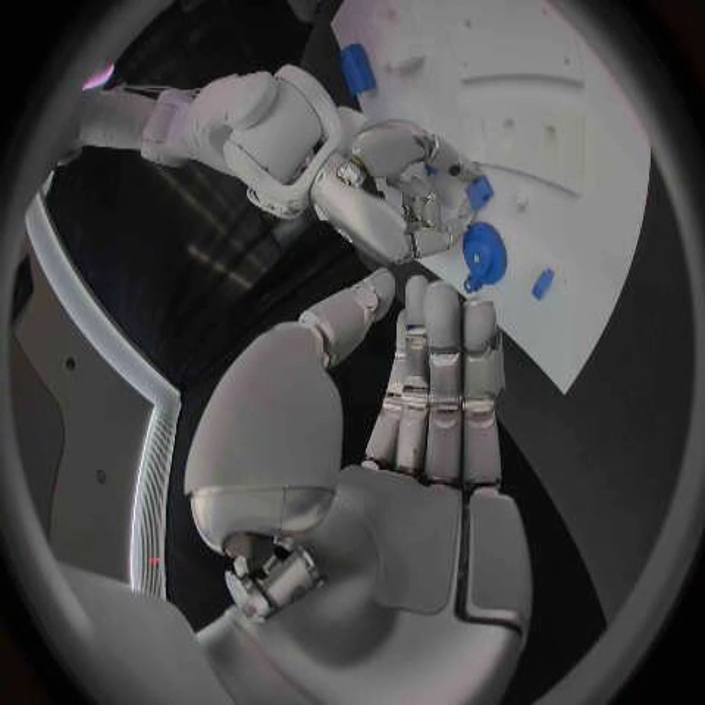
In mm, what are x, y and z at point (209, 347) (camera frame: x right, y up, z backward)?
(-1262, 22, -1416)

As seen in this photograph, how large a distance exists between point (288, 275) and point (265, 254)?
20.6cm

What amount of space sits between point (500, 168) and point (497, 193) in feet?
0.077

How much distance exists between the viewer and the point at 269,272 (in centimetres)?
122.4

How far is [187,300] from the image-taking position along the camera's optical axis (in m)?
1.082

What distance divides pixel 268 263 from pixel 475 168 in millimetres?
1294

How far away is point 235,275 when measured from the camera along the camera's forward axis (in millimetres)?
1139

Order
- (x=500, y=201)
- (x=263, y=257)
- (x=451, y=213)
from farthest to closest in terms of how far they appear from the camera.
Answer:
(x=263, y=257) → (x=451, y=213) → (x=500, y=201)

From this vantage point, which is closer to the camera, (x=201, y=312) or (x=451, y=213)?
(x=451, y=213)

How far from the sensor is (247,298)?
1.275 meters

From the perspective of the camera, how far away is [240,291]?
3.998 feet

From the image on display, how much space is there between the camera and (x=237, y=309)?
50.76 inches

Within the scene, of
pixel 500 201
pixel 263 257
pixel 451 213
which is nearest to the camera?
pixel 500 201

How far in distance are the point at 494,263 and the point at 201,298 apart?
158.3 centimetres

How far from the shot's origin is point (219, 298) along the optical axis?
1.185 meters

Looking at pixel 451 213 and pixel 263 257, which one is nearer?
pixel 451 213

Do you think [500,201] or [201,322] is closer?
[500,201]

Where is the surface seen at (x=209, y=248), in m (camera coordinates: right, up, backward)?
(-0.921, 0.512, -0.970)

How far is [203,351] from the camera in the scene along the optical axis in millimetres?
1435

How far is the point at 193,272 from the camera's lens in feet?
3.288

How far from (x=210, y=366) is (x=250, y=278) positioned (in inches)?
26.57

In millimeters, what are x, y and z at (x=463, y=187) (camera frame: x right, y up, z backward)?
(119, 145, -169)

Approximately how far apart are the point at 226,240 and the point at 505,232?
4.406 feet
